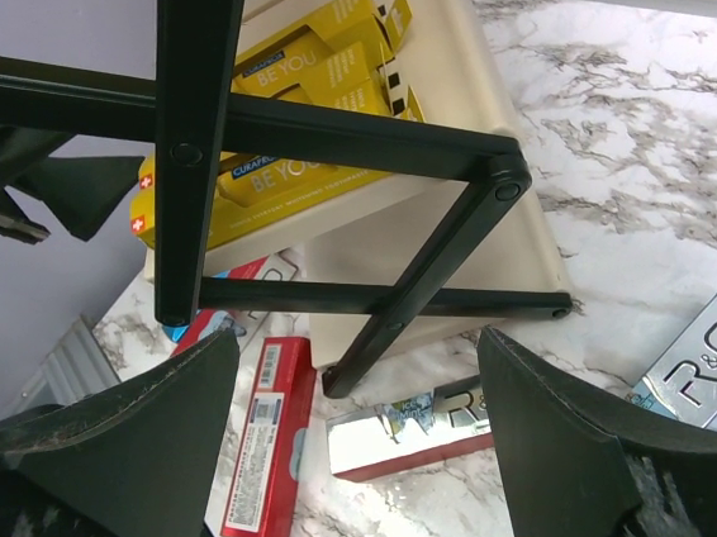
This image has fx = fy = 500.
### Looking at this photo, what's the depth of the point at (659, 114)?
0.46 m

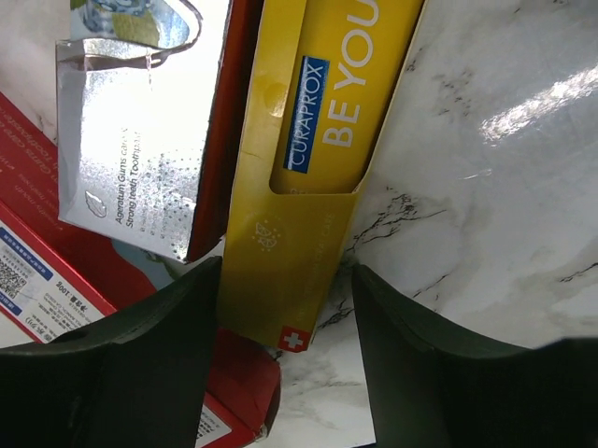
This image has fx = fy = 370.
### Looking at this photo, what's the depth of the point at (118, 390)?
0.07 m

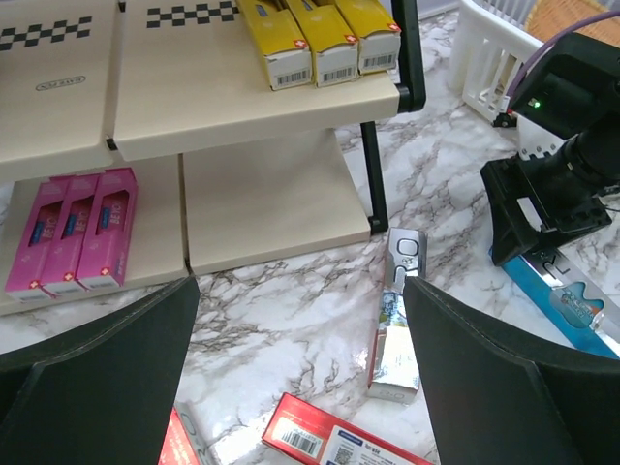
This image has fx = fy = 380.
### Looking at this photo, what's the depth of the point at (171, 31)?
0.37 m

